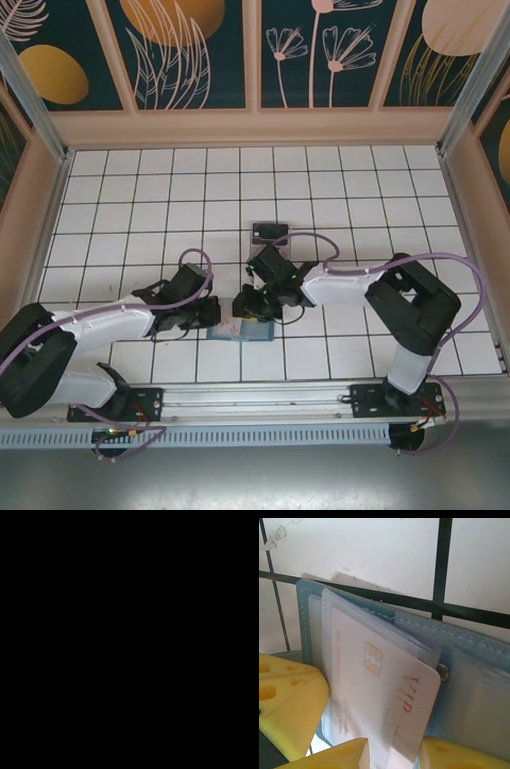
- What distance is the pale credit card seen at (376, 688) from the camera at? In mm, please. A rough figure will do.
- Roughly 97 mm from the viewpoint.
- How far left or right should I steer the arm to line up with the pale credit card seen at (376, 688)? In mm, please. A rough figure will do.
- Maybe 7 mm left.
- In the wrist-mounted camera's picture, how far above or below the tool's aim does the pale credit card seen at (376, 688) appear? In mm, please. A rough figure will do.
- Target offset 19 mm up.
